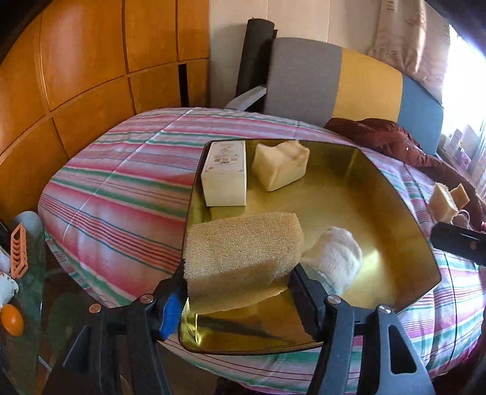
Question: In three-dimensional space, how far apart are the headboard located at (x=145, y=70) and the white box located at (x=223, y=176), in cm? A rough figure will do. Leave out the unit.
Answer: 84

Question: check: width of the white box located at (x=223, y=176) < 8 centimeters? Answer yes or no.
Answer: Yes.

